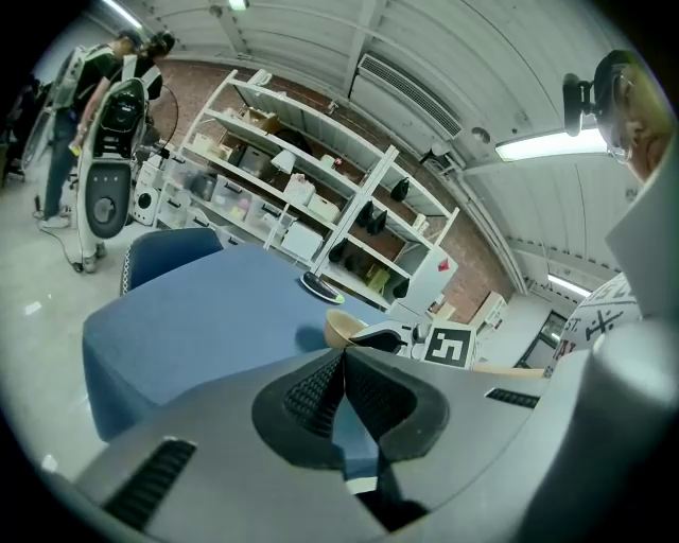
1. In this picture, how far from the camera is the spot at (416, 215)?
2.15 m
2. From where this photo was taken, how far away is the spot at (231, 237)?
1.31 m
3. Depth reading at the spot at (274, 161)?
1.22 m
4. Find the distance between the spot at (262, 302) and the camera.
0.33 m
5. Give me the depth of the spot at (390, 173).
1.50 m
